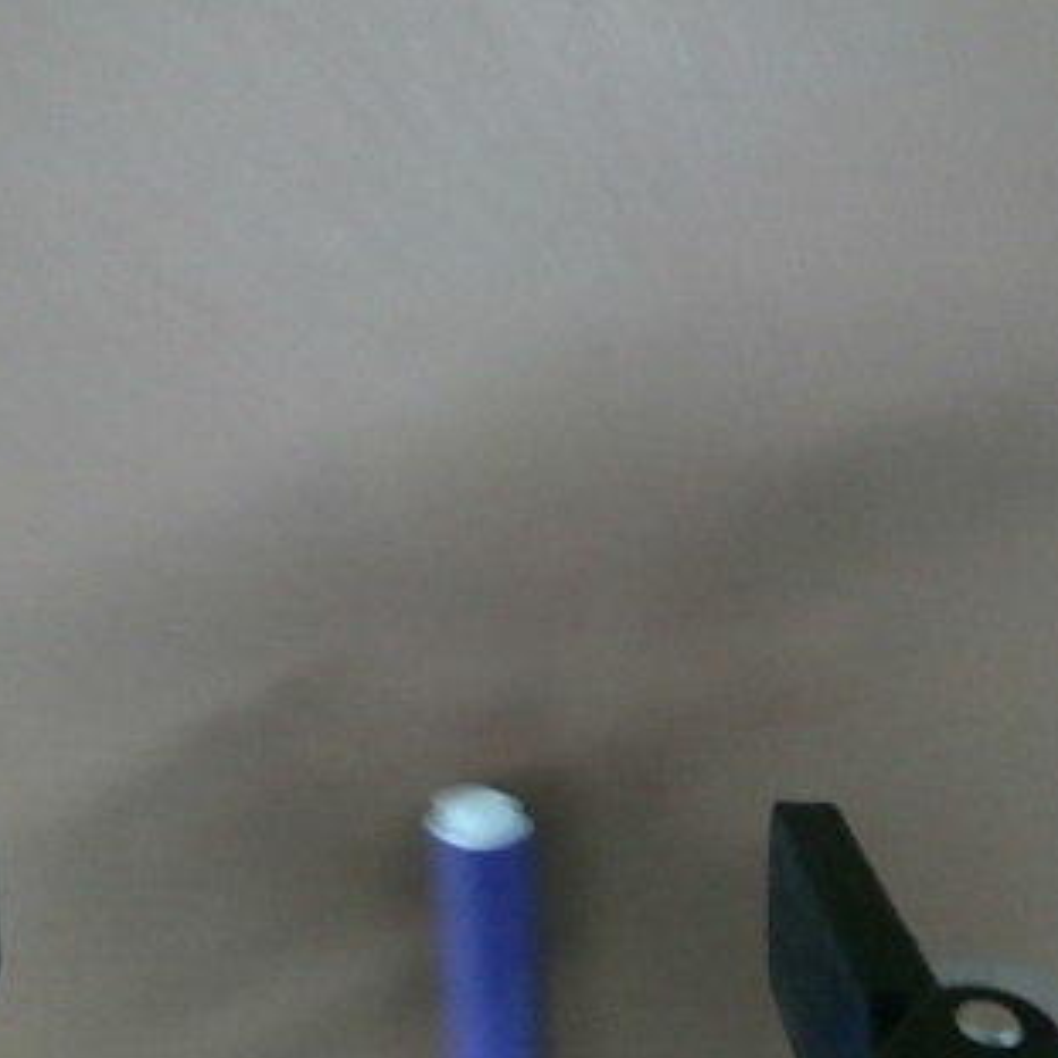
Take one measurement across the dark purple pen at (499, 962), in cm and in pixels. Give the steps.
Actual size ≈ 1.8 cm
Opposite edges: (438, 966), (540, 960)
Size in pixels = sqrt((540 - 438)^2 + (966 - 960)^2) = 102 px
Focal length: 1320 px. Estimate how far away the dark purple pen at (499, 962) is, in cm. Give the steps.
Distance = focal length * actual size / size in pixels = 1320 * 1.8 / 102 = 23.3 cm
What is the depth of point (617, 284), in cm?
22.5
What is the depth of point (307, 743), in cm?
23.0
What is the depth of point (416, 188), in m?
0.226
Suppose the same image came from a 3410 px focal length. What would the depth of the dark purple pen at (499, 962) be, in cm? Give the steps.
Distance = focal length * actual size / size in pixels = 3410 * 1.8 / 102 = 60.2 cm
